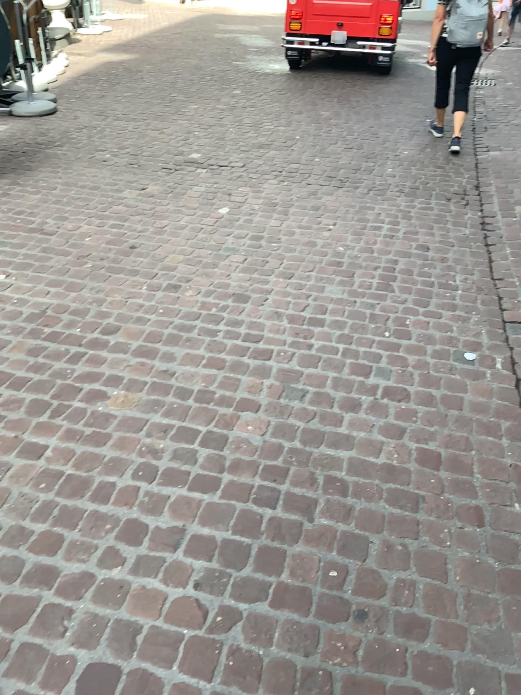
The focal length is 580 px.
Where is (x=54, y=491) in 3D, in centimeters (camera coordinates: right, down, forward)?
(-66, 49, 185)

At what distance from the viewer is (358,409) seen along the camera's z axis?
2.19 meters

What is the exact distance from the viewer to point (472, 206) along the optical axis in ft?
13.2

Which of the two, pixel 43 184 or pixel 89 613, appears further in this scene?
pixel 43 184

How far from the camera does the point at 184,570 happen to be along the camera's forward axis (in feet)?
5.29

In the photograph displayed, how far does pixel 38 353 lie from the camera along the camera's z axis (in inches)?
99.1

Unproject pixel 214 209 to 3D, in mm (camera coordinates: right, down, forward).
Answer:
(-305, -889, 3908)

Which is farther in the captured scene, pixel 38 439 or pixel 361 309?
pixel 361 309

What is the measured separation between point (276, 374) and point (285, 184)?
7.63 ft

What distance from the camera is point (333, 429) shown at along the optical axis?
2105 mm

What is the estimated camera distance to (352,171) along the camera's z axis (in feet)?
15.0

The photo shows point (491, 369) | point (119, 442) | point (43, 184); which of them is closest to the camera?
point (119, 442)

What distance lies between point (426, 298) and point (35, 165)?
3393 mm

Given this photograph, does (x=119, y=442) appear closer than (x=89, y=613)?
No

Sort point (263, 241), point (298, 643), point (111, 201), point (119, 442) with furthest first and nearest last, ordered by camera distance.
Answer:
point (111, 201)
point (263, 241)
point (119, 442)
point (298, 643)

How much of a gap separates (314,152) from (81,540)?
4065 millimetres

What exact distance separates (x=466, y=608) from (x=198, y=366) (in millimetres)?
1357

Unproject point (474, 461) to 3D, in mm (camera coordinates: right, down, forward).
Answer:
(735, 414, 1962)

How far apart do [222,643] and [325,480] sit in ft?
2.06

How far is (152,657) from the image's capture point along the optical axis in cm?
141

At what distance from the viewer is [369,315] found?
2.77m

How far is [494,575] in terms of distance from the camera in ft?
5.22

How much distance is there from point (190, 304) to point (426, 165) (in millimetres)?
2830
